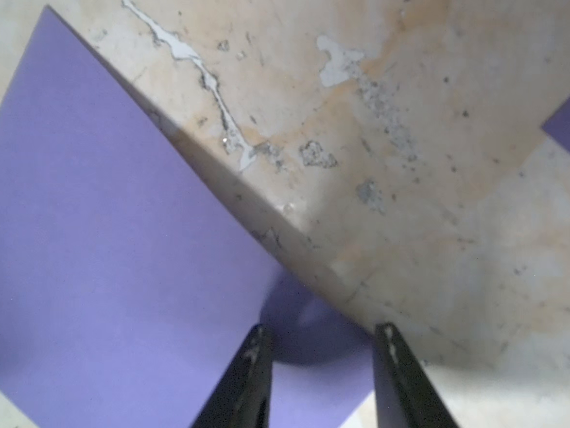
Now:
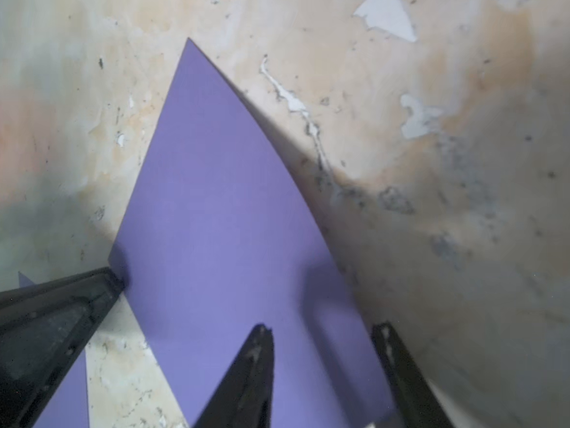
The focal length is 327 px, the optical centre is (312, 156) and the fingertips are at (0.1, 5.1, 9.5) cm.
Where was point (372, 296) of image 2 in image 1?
[297, 256]
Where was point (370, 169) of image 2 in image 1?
[287, 123]
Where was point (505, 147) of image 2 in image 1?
[425, 90]
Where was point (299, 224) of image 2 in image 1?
[195, 202]
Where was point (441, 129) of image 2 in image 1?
[362, 74]
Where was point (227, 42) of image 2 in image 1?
out of view
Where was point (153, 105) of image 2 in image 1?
out of view
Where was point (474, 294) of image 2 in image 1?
[398, 233]
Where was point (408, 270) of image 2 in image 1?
[335, 223]
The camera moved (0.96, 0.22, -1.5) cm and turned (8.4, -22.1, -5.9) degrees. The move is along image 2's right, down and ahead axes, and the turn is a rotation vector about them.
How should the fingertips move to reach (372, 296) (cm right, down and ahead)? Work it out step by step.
Match in image 1: (297, 256)
Lens distortion: small
Without the rotation = (297, 256) rotated by (-8.4, 22.1, 5.9) degrees = (416, 324)
Shift in x = 416 − 372 = 44 px
Pixels from centre = 416 − 312 = 104 px
Depth = (focal length × move right − pixels from centre × move ahead) / shift = (327 × 0.96 − 104 × (-1.5)) / 44 = (313.92 − (-156)) / 44 = 469.92 / 44 = 10.7 cm
Right of the camera ≈ 2.0 cm
Down from the camera ≈ 4.3 cm
From the fingertips = (right, down, depth) − fingertips = (2.0, 4.3, 10.7) − (0.1, 5.1, 9.5) = (1.9, -0.8, 1.2) cm
Between the fingers? maybe
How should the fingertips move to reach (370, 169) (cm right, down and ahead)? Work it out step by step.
Match in image 1: (287, 123)
Lens distortion: small
Without the rotation = (287, 123) rotated by (-8.4, 22.1, 5.9) degrees = (418, 175)
Shift in x = 418 − 370 = 48 px
Pixels from centre = 418 − 312 = 106 px
Depth = (focal length × move right − pixels from centre × move ahead) / shift = (327 × 0.96 − 106 × (-1.5)) / 48 = (313.92 − (-159)) / 48 = 472.92 / 48 = 9.9 cm
Right of the camera = (x − centre x) × depth / focal length = (370 − 312) × 9.9 / 327 = 1.8 cm
Down from the camera = (y − centre y) × depth / focal length = (169 − 156) × 9.9 / 327 = 0.4 cm
From the fingertips = (right, down, depth) − fingertips = (1.8, 0.4, 9.9) − (0.1, 5.1, 9.5) = (1.7, -4.7, 0.4) cm
Between the fingers? no
